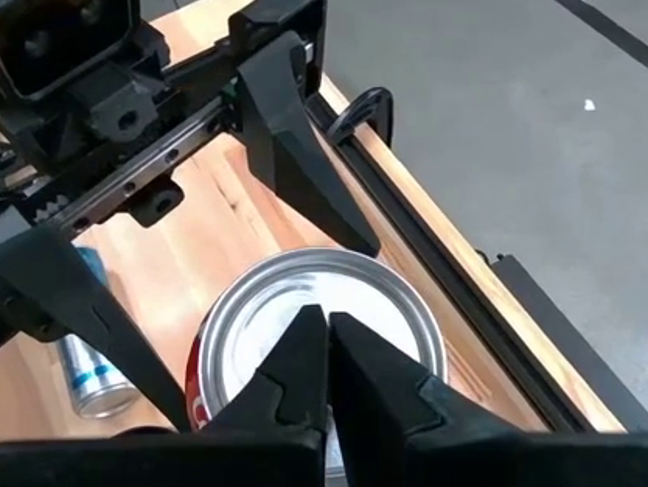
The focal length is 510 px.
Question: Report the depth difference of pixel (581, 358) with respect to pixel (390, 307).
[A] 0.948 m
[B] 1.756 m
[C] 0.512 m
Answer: C

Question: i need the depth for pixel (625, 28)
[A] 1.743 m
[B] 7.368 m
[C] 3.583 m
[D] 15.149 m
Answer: A

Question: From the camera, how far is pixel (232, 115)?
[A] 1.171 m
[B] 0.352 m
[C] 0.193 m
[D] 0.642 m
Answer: C

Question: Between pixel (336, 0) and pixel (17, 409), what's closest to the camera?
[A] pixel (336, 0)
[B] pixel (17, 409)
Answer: B

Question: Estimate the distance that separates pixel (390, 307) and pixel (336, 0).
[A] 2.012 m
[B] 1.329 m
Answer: A

